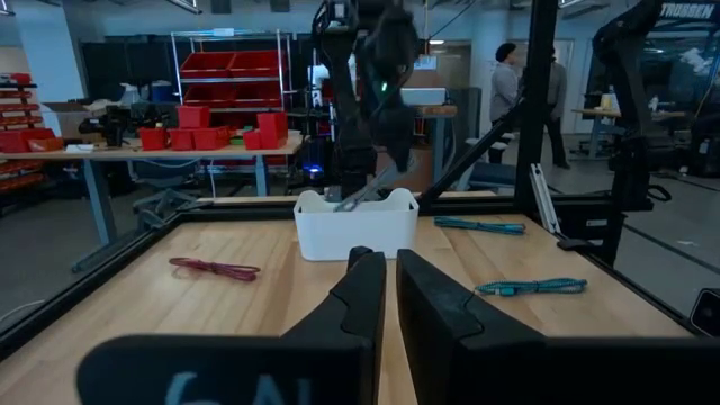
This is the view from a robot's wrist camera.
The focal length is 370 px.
Tell me which way, left or right, the TCP should go for the bin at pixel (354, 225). -> Left.
What distance separates the bin from the camera? -> Approximately 55.1cm.
